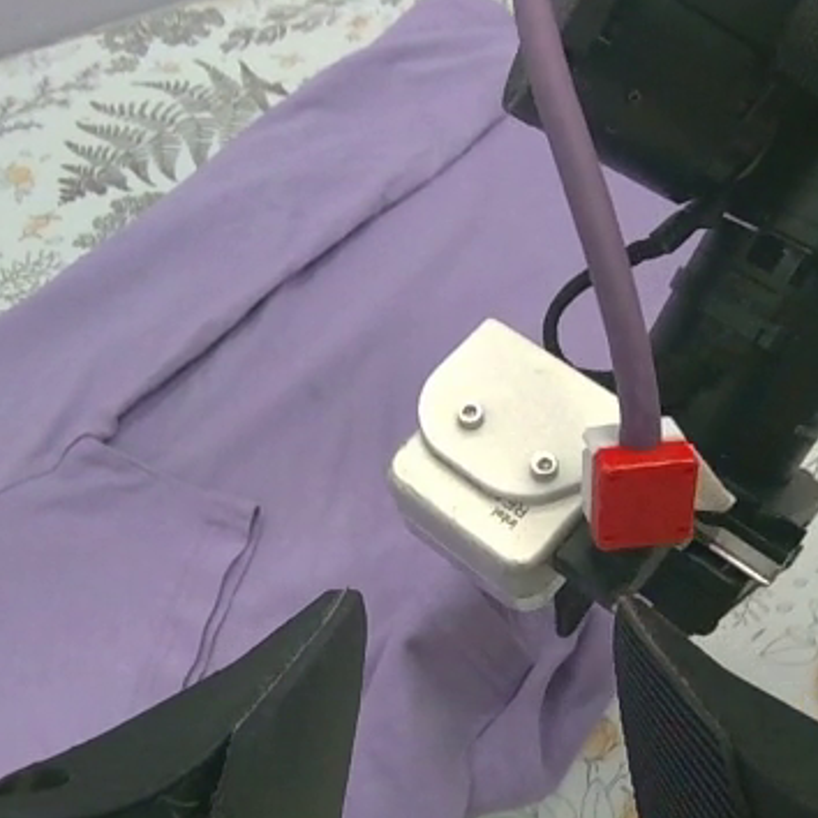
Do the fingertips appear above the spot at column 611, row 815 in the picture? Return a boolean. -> true
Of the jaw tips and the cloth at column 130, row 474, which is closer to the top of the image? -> the cloth at column 130, row 474
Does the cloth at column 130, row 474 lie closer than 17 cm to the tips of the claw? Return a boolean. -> false
